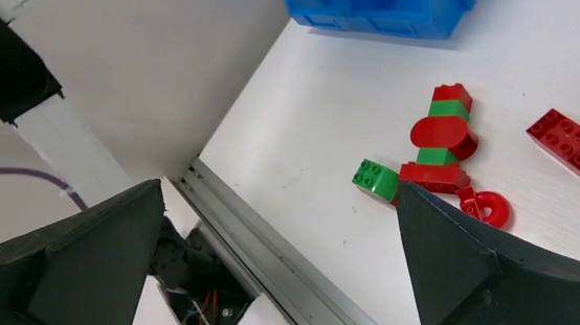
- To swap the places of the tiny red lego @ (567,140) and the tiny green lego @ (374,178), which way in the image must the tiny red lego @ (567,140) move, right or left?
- Left
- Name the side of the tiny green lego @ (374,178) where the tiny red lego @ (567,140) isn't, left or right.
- Left
